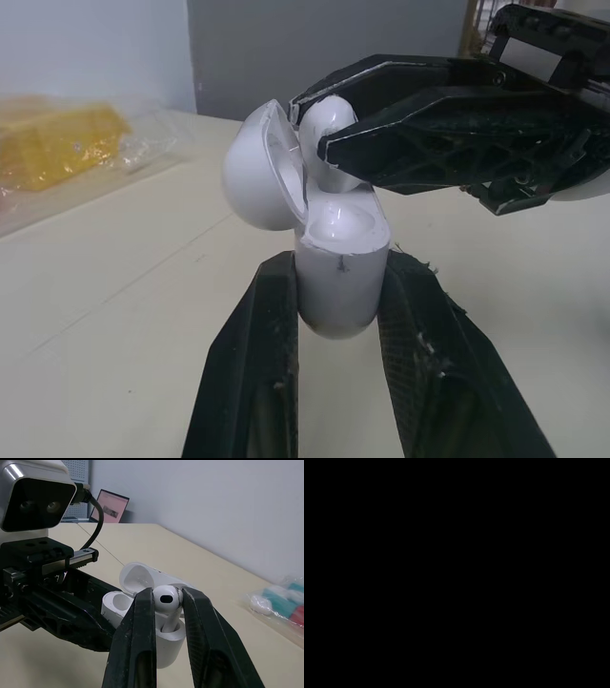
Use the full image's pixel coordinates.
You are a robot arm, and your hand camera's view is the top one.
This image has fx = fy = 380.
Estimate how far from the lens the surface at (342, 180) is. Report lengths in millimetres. Its depth is about 90 millimetres.
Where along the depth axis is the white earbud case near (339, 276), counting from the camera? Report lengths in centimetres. It's roughly 7.6 centimetres from the lens.
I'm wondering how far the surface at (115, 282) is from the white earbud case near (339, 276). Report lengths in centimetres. I get 26.1 centimetres.
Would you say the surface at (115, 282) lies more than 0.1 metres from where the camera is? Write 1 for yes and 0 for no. 1
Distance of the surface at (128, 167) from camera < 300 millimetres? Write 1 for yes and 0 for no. 0
